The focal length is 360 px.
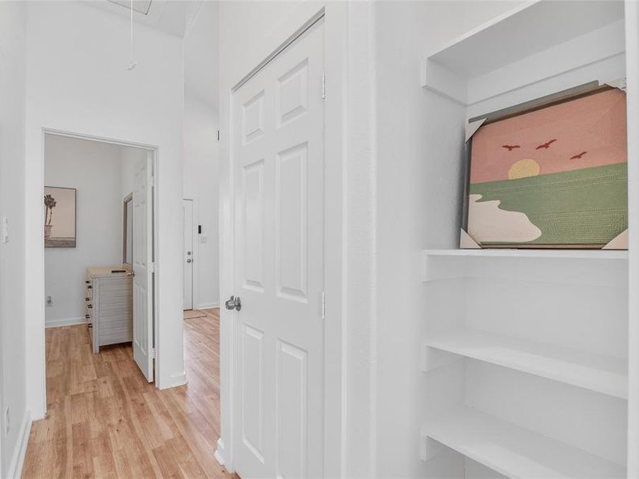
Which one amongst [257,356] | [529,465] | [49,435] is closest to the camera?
[529,465]

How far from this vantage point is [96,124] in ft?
8.64

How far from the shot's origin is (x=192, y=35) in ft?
11.9

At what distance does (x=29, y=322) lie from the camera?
7.86ft

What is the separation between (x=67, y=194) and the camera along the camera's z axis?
4812 millimetres

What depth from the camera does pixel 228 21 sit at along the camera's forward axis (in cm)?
189

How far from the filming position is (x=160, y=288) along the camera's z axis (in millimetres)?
2869

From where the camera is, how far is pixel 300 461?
1.35m

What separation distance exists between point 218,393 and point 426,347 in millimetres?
2184

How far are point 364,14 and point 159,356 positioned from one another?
2.84m

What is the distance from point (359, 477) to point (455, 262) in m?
0.75

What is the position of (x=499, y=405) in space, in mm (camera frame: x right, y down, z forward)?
(589, 544, 1199)

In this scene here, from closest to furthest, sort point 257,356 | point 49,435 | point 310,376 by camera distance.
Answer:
point 310,376
point 257,356
point 49,435

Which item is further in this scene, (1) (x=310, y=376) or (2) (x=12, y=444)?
(2) (x=12, y=444)

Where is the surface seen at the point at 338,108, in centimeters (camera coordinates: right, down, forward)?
(6, -42, 115)

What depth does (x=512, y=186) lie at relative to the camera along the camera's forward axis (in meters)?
1.08

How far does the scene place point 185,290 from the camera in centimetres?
586

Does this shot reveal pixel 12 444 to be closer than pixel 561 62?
No

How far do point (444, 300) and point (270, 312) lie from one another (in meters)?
0.70

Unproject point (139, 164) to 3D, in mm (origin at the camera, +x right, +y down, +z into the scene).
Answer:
(-1696, -702, 3288)

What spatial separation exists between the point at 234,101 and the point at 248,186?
474mm

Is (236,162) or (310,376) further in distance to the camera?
(236,162)

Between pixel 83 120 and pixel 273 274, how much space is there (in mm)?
2168
